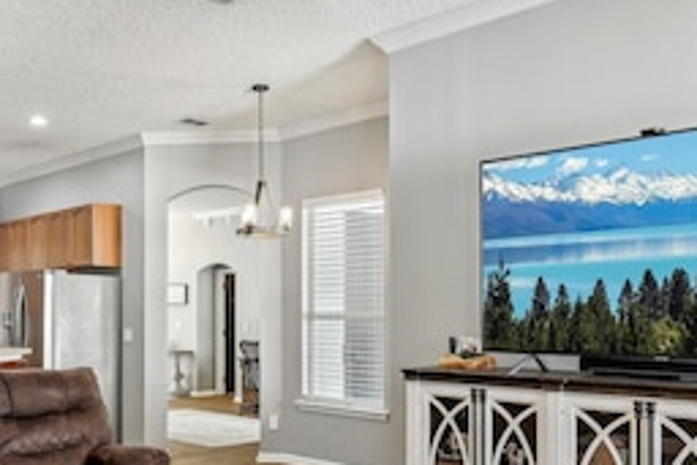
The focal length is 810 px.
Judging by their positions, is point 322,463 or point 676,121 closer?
point 676,121

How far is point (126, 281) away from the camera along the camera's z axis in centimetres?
735

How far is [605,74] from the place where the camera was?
4.25 metres

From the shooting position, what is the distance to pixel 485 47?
184 inches

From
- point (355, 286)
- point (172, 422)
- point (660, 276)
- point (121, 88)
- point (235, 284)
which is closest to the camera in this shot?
point (660, 276)

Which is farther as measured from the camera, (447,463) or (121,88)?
(121,88)

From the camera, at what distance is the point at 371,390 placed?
663 centimetres

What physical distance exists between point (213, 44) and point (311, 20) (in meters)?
0.67

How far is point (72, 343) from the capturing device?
7.02 meters

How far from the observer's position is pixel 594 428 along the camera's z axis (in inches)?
147

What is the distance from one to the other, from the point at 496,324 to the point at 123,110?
11.6 ft

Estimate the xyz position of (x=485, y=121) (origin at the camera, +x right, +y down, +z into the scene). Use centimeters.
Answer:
(69, -58, 463)

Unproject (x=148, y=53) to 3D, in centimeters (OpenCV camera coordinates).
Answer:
(-126, -112, 503)

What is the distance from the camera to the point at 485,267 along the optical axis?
4.43 meters

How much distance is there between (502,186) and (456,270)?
0.56m

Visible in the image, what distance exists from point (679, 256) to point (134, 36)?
10.1ft

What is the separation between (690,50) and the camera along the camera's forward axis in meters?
4.02

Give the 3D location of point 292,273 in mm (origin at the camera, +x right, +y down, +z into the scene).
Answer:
(-523, 367, 7185)

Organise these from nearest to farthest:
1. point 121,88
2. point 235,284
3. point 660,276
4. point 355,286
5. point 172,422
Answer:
point 660,276 < point 121,88 < point 355,286 < point 172,422 < point 235,284

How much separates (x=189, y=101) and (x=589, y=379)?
3754 mm

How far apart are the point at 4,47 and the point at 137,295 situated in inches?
120

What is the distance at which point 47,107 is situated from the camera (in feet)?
20.0
